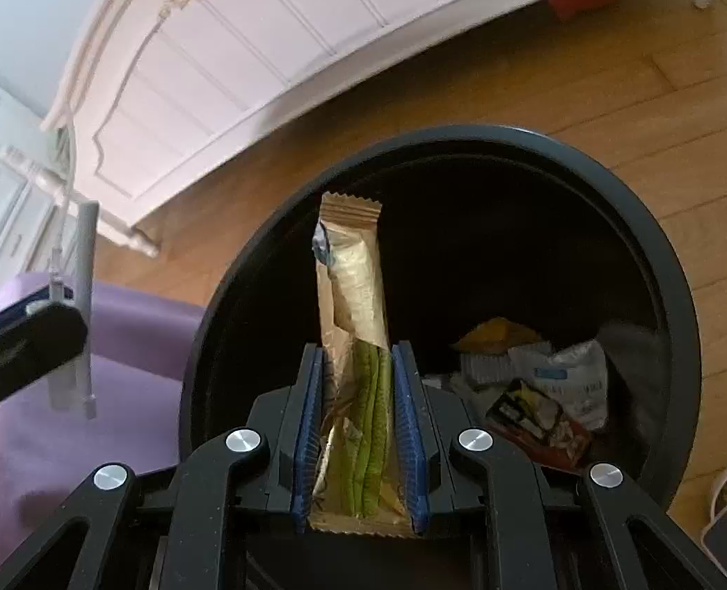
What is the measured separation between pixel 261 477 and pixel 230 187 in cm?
138.9

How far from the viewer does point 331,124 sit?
115.4 cm

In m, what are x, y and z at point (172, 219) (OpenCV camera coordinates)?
(-0.741, -0.281, 1.529)

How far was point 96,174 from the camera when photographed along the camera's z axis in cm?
112.8

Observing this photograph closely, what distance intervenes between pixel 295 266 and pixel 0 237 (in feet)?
8.180

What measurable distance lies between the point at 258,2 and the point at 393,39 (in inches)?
11.94

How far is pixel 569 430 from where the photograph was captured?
1.122ft

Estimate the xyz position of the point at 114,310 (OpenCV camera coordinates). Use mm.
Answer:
(-210, 17, 321)

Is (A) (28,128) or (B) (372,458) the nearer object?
(B) (372,458)

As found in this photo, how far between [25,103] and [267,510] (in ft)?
10.504

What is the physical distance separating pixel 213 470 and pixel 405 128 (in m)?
1.000

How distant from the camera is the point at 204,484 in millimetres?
70

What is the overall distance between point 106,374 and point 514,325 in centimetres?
35.5

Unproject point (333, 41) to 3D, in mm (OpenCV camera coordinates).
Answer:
(-62, -547, 812)

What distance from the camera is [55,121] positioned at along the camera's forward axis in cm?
89.7

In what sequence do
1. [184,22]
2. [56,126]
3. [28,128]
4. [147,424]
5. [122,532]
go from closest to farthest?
[122,532] → [147,424] → [184,22] → [56,126] → [28,128]

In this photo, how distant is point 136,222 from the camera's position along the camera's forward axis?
1361mm

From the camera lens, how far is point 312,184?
273 millimetres

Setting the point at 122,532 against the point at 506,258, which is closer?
the point at 122,532

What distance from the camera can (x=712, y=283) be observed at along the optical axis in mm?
470

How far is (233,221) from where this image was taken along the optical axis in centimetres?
124.2

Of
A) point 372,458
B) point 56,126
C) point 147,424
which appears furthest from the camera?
point 56,126
